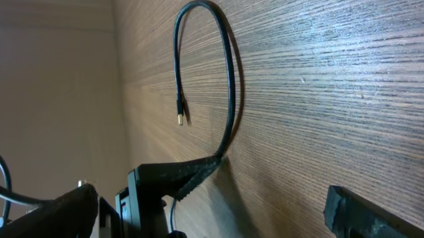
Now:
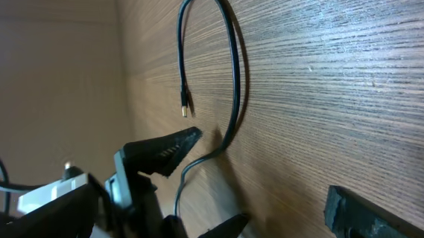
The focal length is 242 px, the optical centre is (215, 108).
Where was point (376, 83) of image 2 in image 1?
[365, 95]
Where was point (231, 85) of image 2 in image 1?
[226, 94]
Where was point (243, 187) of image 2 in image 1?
[238, 195]
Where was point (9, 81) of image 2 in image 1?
[3, 88]
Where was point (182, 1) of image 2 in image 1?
[178, 11]
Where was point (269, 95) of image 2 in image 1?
[263, 105]
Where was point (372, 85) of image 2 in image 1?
[362, 97]
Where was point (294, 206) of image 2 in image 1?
[289, 214]
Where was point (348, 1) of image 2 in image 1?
[337, 16]
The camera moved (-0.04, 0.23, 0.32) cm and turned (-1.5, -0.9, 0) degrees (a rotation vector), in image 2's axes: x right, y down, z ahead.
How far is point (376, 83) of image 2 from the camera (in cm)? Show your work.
Match in image 1: (365, 95)
Lens distortion: small
With the camera's turn undone = (365, 95) rotated by (1.5, 0.9, 0) degrees = (371, 88)
Disparity in x = 371 − 376 = -5 px, too small to triangulate
Estimated depth ≈ 10.5 cm
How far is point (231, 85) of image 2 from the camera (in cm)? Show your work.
Match in image 1: (226, 94)
Lens distortion: small
With the camera's turn undone = (226, 94) rotated by (1.5, 0.9, 0) degrees = (230, 88)
Disparity in y = 88 − 85 = 3 px, too small to triangulate
Estimated depth ≈ 21.2 cm
